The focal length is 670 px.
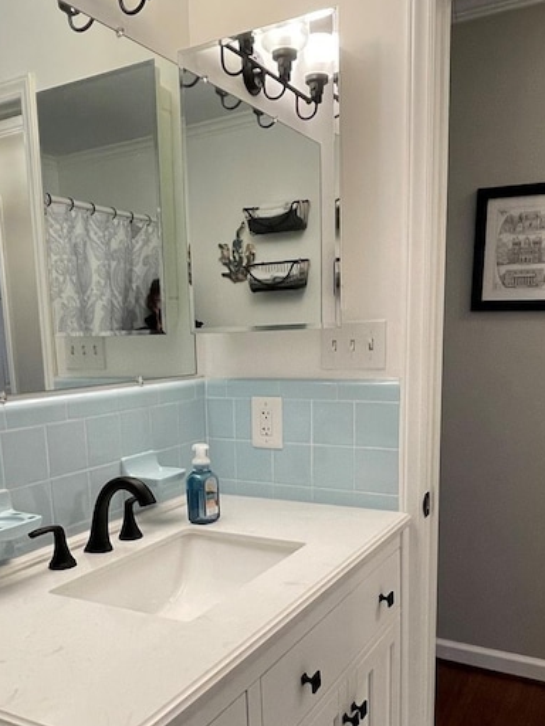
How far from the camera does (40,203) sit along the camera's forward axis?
4.36ft

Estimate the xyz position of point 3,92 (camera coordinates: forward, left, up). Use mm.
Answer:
(1251, 478, 471)

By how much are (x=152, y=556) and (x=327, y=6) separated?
1.25m

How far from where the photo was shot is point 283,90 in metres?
1.61

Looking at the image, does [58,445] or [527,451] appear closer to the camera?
[58,445]

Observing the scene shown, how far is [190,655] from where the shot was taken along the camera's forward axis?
836mm

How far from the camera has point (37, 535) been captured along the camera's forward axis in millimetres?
1117

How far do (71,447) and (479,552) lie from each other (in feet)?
5.90

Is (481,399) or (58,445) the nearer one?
(58,445)

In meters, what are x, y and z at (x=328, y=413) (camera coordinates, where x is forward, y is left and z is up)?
(1.62, -0.13, -0.13)

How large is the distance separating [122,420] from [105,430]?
0.06 meters

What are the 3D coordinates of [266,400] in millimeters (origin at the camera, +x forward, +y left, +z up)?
(1689, 17, -99)

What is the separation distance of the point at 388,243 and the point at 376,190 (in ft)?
0.38

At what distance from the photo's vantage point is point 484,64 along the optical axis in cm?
251

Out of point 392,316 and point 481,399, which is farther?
point 481,399

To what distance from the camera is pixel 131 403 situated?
4.92 feet

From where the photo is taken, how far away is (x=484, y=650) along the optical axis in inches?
99.8

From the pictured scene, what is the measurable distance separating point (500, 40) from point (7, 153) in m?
1.89

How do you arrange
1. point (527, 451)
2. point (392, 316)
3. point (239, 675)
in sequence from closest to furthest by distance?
point (239, 675) < point (392, 316) < point (527, 451)

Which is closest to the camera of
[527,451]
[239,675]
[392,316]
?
[239,675]

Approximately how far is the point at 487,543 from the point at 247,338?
141 cm

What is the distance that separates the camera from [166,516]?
1529 millimetres

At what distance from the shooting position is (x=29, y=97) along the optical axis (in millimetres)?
1313
